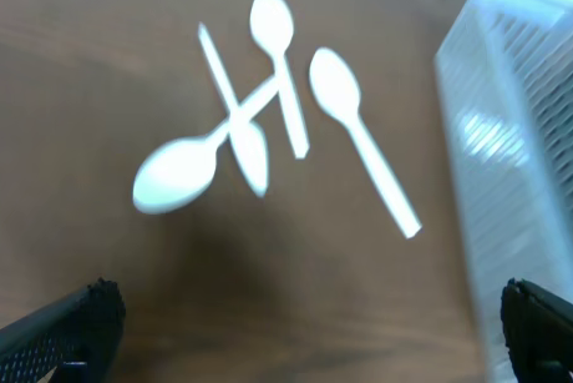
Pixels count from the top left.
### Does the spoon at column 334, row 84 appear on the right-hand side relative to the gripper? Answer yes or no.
yes

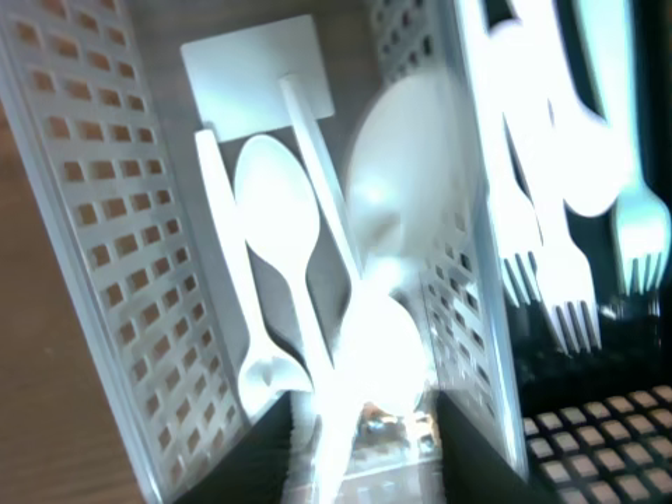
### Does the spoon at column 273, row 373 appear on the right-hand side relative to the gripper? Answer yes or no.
no

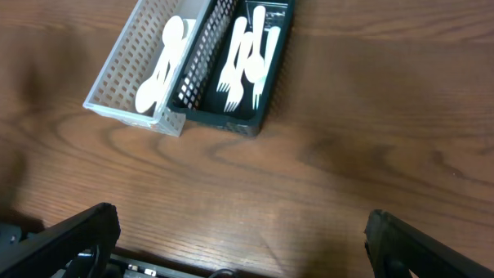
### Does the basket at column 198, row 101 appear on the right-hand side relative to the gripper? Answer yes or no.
no

